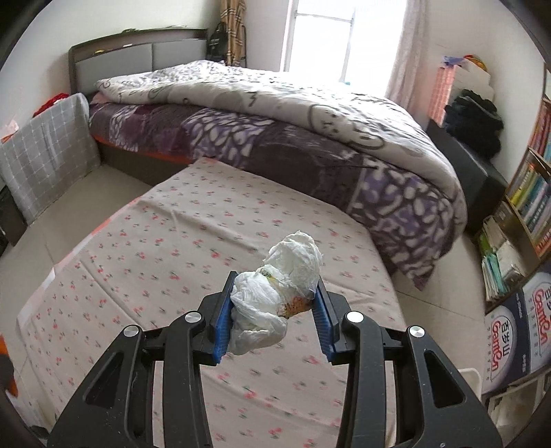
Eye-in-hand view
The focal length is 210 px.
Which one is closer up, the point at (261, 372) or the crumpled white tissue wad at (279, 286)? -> the crumpled white tissue wad at (279, 286)
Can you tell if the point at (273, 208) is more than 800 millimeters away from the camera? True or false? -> false
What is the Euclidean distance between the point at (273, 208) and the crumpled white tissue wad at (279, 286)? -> ~329 millimeters
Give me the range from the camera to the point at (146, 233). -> ~340 millimeters
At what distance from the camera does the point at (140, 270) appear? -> ~289 millimeters
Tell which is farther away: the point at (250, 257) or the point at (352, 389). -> the point at (250, 257)
